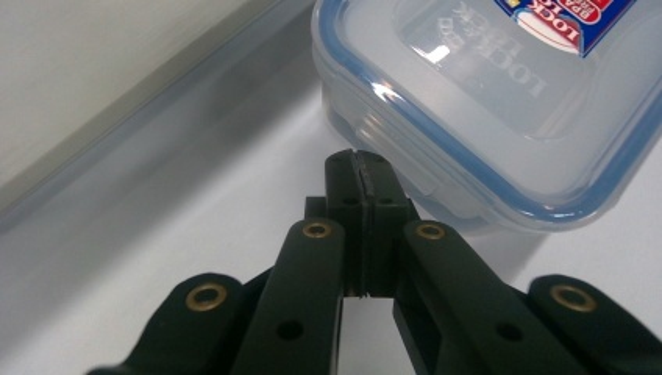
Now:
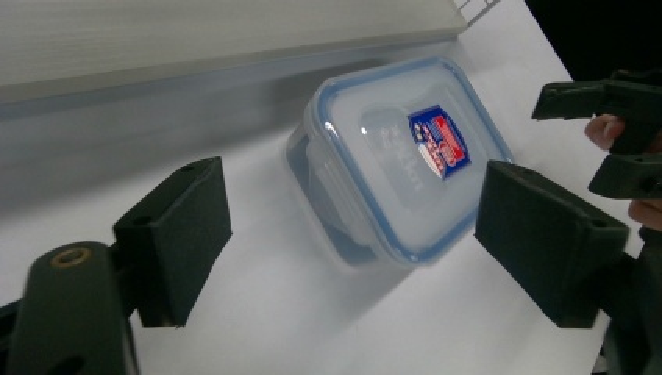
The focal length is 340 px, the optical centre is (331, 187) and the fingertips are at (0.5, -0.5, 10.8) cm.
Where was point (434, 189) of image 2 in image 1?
[571, 79]
